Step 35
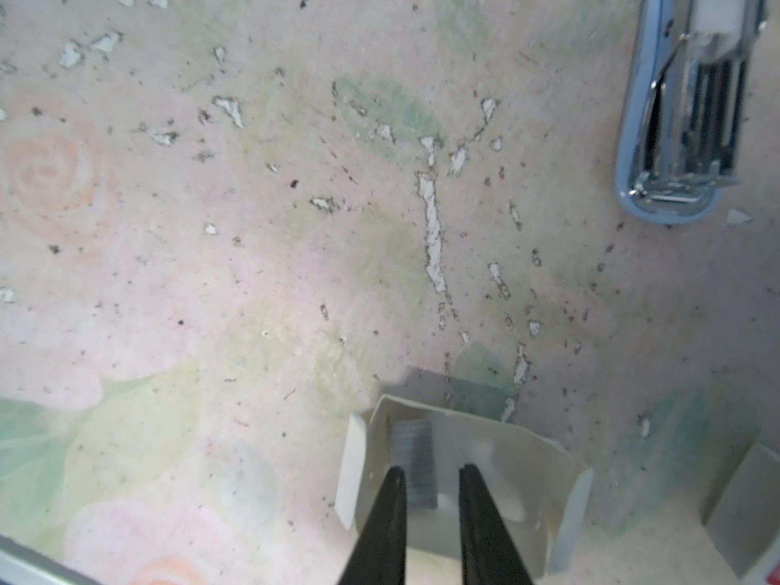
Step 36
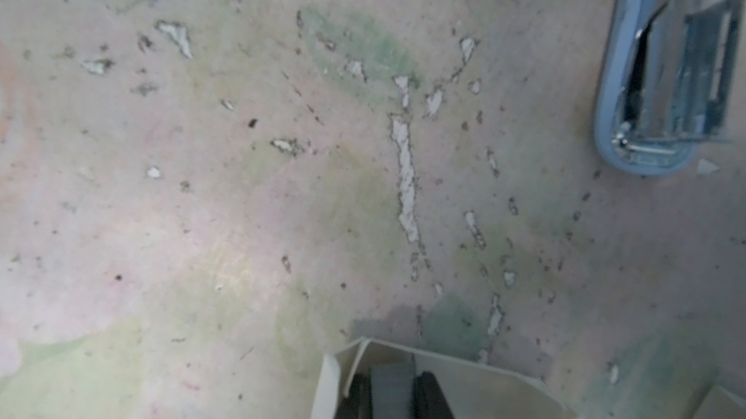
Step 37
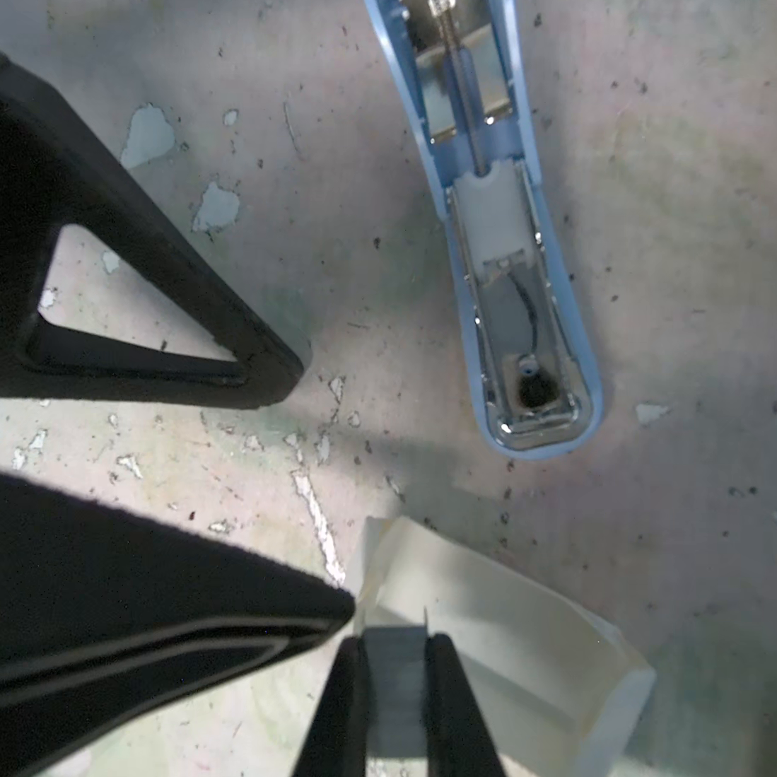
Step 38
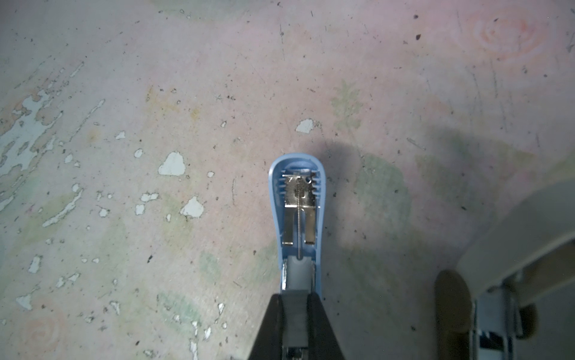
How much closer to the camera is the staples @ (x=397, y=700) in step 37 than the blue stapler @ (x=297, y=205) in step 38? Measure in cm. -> 2.6 centimetres
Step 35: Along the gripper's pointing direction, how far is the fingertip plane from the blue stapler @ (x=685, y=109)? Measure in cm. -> 3.6 centimetres
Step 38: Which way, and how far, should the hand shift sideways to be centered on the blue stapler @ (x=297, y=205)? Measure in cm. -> right: 0.4 centimetres
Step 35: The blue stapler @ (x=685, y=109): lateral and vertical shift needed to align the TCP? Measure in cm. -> right: 6.6 centimetres; up: 8.2 centimetres
